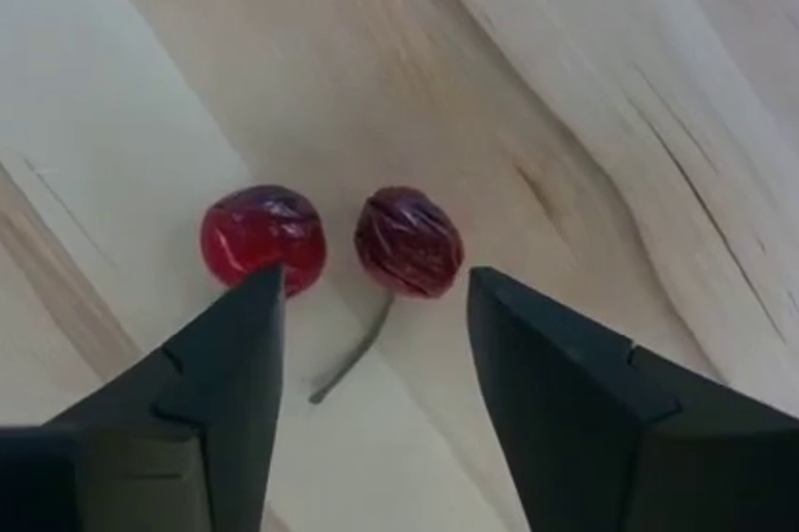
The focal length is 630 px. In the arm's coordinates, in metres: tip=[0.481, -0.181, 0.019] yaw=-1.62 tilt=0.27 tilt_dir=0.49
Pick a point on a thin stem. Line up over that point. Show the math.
Thin stem: pixel (345, 362)
Spot straight below the gripper: (395, 284)
Error right in the picture ≈ -0.010 m
Error up in the picture ≈ -0.022 m
Picture right, in the arm's axes = (cos(yaw), sin(yaw)) = (cos(-1.62), sin(-1.62)) = (-0.049, -0.999)
Picture up, in the arm's axes = (-sin(yaw), cos(yaw)) = (0.999, -0.049)
Move = error right × picture right + error up × picture up = -0.010 × (-0.049, -0.999) + (-0.022) × (0.999, -0.049) = (-0.021, 0.011) m
Goal = tip + move = (0.481, -0.181) + (-0.021, 0.011) = (0.460, -0.170) m
Length of the move = √((-0.021)² + 0.011²) = 0.024 m
Lined up to begin with (within 0.02 m)? 0.024 ≥ 0.02, so no
